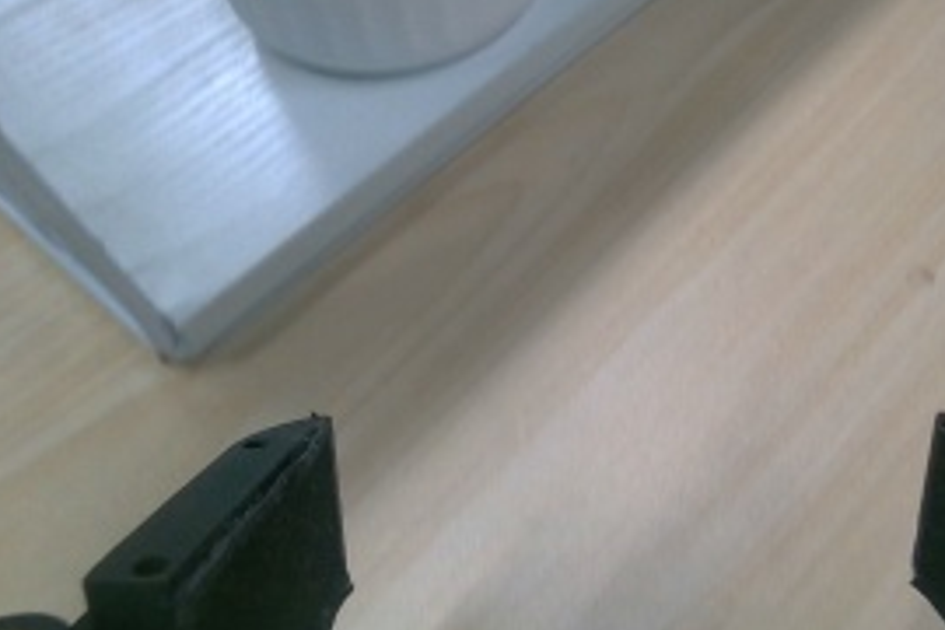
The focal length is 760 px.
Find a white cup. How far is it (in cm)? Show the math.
Location: (351, 33)
Opposite edges: (253, 31), (498, 31)
Span in pixels = 498 - 253 = 245 px
Actual span ≈ 6.2 cm
Depth = focal length * actual span / span in pixels = 760 * 6.2 / 245 = 19.2 cm
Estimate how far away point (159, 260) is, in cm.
16.9
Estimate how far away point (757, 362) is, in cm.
15.6
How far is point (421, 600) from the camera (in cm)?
13.6
